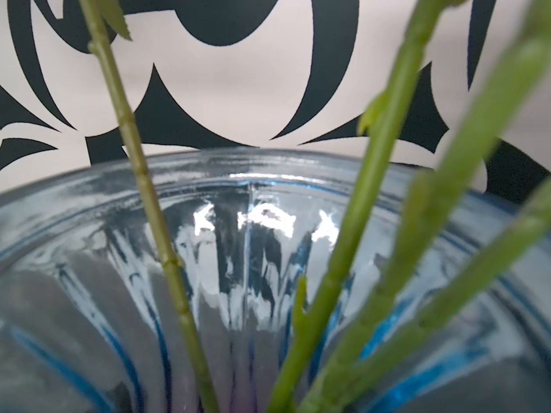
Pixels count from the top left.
the spot at (82, 152) depth from viewpoint: 34.6 centimeters
nearest pick (the spot at (133, 390), the spot at (309, 16)): the spot at (133, 390)
the spot at (84, 111) depth (from camera): 32.6 centimeters
3D distance between the spot at (84, 111) and the spot at (133, 390): 30.5 centimeters
distance camera to the spot at (303, 108): 26.8 centimeters
measured depth of the spot at (269, 21): 25.2 centimeters
